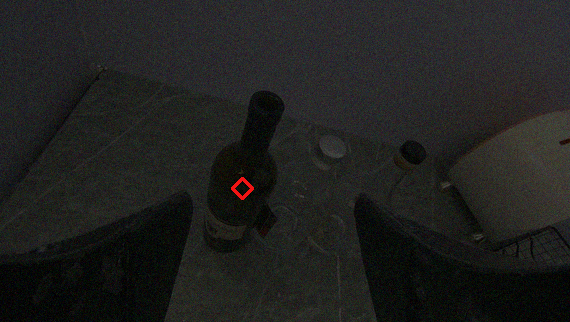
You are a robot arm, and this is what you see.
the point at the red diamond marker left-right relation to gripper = left
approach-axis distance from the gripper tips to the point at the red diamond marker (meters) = 0.091
